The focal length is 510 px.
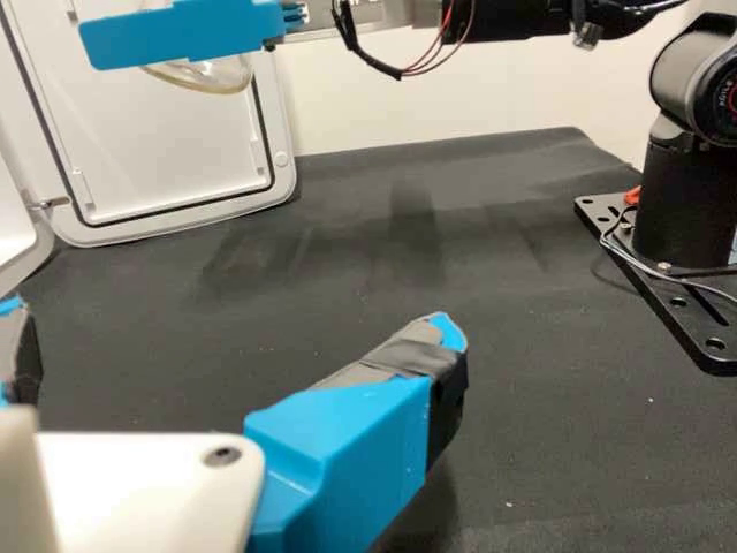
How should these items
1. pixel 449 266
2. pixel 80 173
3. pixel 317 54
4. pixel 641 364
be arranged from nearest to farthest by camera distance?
pixel 641 364 < pixel 449 266 < pixel 80 173 < pixel 317 54

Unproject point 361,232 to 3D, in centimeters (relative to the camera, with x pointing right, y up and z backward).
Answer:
(-0.5, 4.7, -52.4)

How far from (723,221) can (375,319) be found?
0.245 m

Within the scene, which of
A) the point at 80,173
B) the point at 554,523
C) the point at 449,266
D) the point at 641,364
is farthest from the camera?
the point at 80,173

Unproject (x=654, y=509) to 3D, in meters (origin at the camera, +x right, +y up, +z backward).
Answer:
(0.122, -0.098, -0.221)

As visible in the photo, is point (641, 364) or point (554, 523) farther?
point (641, 364)

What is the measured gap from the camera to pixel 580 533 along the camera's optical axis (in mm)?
215

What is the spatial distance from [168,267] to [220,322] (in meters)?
0.135

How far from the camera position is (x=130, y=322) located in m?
0.417

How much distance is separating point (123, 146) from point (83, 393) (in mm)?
302

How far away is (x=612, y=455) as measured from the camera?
0.249 m

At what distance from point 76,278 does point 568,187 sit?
0.514m

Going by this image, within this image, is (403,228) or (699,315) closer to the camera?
(699,315)

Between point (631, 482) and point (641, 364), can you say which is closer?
point (631, 482)

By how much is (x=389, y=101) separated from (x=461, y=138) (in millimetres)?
123

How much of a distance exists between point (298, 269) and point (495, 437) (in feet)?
0.831

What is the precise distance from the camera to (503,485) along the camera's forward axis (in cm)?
24.0

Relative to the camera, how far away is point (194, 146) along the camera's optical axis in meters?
0.573

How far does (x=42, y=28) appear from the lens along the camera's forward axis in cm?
47.9

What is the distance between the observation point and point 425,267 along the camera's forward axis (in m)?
0.438

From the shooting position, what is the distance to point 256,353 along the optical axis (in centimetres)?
35.8

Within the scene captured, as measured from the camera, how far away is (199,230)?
0.583 meters

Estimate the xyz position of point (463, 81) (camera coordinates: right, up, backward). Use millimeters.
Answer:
(141, 283, -747)
